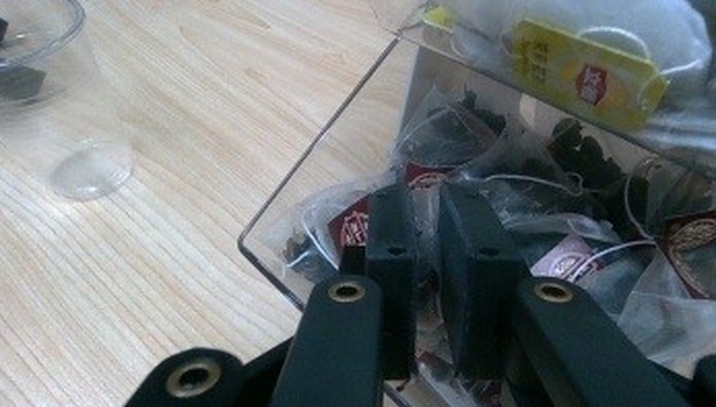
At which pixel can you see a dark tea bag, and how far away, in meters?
(448, 135), 0.162 meters

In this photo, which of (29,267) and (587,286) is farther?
(29,267)

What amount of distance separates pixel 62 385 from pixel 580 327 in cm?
21.7

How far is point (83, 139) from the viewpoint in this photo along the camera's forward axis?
9.29 inches

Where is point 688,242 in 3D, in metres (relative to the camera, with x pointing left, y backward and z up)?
(-0.096, -0.125, -0.011)

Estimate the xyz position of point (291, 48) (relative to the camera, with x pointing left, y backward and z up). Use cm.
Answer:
(5.3, -36.4, 12.5)

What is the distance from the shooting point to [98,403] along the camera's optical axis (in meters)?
0.193

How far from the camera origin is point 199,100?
32.2 centimetres

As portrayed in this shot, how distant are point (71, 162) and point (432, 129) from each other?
19.3 centimetres

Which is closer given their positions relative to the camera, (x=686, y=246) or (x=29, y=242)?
(x=686, y=246)

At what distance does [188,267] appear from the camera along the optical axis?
0.770 feet

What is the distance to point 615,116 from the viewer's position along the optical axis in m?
0.096

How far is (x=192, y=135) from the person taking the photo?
0.299 m

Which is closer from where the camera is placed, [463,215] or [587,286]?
[463,215]

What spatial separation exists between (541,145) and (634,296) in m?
0.061

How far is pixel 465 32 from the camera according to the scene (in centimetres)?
11.1

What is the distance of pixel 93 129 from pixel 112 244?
0.201 ft

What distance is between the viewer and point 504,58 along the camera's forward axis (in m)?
0.106
